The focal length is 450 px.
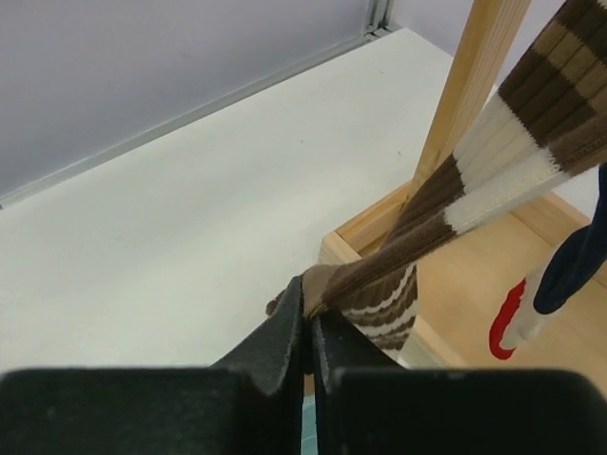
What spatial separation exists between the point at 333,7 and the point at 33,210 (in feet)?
1.70

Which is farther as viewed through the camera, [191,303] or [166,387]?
[191,303]

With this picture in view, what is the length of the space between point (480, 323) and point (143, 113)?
0.48 metres

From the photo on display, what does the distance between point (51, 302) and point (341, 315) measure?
38.9 cm

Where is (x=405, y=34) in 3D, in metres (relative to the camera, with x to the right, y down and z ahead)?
(0.165, -0.312, 0.713)

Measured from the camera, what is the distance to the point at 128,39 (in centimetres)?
51.4

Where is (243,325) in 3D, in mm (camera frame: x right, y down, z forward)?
(-55, 90, 411)

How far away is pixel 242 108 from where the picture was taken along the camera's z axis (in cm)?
58.5

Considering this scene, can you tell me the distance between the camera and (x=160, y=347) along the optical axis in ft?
1.29

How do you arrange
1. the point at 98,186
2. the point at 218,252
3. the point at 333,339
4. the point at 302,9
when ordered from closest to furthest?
the point at 333,339 < the point at 218,252 < the point at 98,186 < the point at 302,9

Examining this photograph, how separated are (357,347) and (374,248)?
38.5cm

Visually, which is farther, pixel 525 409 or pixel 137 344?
pixel 137 344

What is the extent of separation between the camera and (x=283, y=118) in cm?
58.0

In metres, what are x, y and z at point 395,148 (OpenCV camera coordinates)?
(0.116, -0.099, 0.560)

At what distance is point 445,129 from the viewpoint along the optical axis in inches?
13.75

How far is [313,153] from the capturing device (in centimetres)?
54.6

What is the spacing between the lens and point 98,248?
448mm

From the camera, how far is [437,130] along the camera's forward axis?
1.164 feet

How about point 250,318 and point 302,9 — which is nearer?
point 250,318

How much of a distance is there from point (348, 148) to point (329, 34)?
28.3 cm

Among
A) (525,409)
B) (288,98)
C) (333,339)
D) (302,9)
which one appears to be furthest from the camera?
(302,9)

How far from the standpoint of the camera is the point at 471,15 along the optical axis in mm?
273

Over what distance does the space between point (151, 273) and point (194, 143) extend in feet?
0.60
